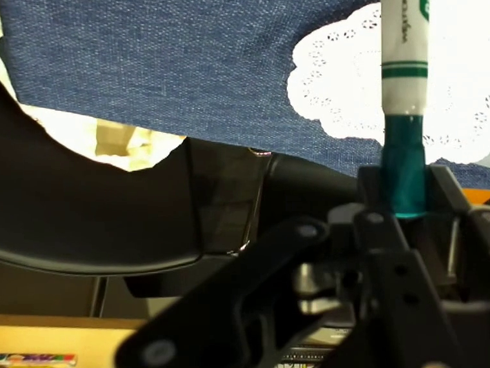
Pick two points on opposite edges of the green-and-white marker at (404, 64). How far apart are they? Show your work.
Physical size ≈ 1.5 cm
Endpoints: (382, 64), (427, 64)
Size in the image = 427 − 382 = 45 px
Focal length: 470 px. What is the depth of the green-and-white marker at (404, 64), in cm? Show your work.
Distance = focal length × physical size / size in the image = 470 × 1.5 / 45 = 15.7 cm
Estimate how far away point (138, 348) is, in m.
0.08
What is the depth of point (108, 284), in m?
1.89
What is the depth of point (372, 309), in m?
0.09
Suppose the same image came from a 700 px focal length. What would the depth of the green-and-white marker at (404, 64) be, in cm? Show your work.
Distance = focal length × physical size / size in the image = 700 × 1.5 / 45 = 23.3 cm
